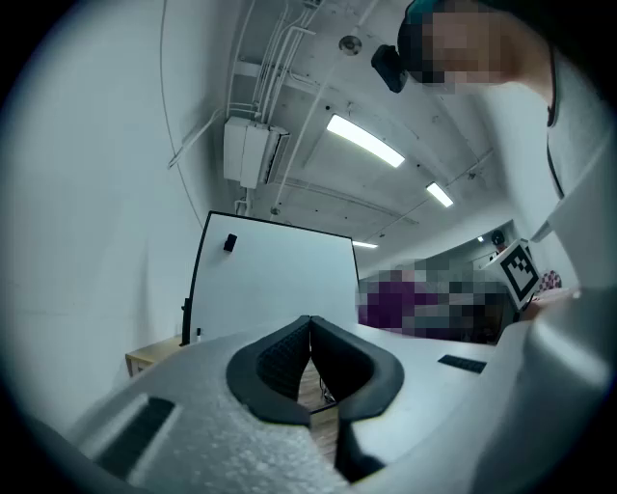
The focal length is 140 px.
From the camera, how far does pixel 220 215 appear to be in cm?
87.9

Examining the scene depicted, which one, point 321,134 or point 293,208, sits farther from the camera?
point 293,208

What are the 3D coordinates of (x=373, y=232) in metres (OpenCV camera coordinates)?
(2.366, -0.460, 5.079)

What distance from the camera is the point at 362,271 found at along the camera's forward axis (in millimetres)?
6007

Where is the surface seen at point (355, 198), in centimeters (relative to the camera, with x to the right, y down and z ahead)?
(110.3, -111.0, 331.1)

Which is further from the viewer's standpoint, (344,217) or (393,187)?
(344,217)

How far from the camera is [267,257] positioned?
36.35 inches

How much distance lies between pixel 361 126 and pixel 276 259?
165.6 cm

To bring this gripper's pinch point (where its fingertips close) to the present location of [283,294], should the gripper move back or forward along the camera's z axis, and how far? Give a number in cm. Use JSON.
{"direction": "forward", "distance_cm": 76.7}

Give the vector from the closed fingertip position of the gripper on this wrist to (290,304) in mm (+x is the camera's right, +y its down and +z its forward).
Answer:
(-124, 324, 761)

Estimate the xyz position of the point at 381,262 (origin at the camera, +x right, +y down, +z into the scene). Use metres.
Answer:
(2.868, 0.734, 5.419)

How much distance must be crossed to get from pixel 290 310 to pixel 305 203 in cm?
325.2

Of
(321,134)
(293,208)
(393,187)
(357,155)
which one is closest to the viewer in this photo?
(321,134)

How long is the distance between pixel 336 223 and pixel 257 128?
147.03 inches

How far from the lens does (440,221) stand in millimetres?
3682

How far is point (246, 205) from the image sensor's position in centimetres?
251.3

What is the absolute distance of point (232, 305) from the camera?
2.374ft

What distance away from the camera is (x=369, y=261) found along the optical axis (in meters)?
5.751

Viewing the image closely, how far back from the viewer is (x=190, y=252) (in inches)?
57.85

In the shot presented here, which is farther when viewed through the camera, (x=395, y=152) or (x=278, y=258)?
(x=395, y=152)

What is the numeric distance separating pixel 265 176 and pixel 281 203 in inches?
64.48

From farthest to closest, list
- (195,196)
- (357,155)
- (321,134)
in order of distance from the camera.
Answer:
(357,155) → (321,134) → (195,196)

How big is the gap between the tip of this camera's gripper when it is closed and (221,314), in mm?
817

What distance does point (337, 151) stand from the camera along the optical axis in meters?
2.252

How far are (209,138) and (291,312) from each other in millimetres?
2181

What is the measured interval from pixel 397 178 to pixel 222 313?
11.982 feet

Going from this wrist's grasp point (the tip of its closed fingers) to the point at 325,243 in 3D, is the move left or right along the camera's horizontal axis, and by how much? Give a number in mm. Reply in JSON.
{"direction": "right", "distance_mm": 124}
